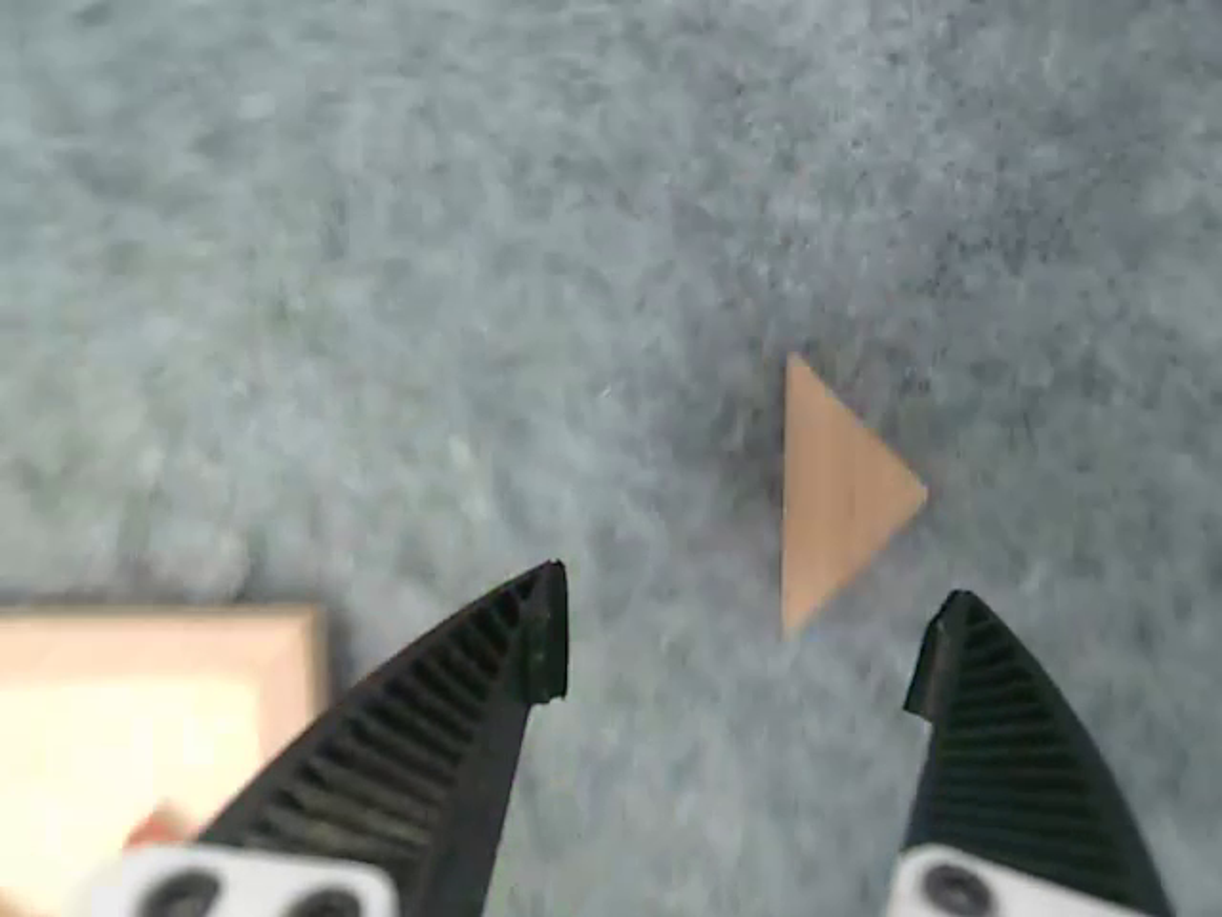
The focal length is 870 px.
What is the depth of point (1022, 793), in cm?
8.4
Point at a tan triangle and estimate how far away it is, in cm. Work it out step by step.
Position in the image: (839, 493)
Endpoints: (784, 492), (927, 495)
Size in the image = √((927 - 784)² + (495 - 492)²) = 143 px
Actual size ≈ 2.5 cm
Distance = focal length × actual size / size in the image = 870 × 2.5 / 143 = 15.2 cm
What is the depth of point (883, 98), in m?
0.155
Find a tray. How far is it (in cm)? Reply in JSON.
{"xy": [155, 619], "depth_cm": 15.9}
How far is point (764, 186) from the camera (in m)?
0.156
